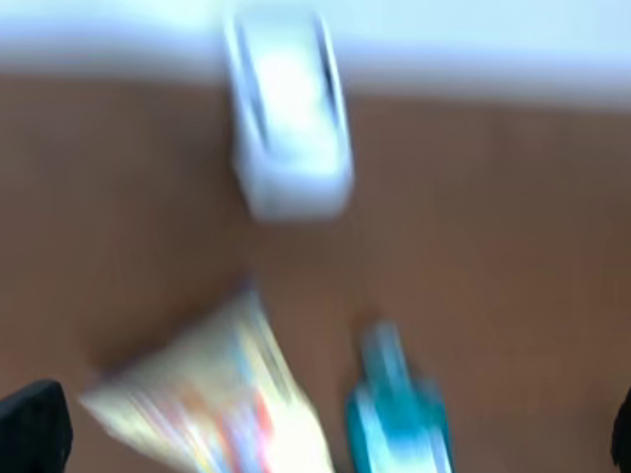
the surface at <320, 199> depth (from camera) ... 48.1 cm
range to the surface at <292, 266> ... 47.7 cm
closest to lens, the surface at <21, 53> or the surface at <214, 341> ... the surface at <214, 341>
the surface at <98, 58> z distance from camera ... 49.6 cm
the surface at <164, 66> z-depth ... 51.9 cm
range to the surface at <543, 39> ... 55.7 cm
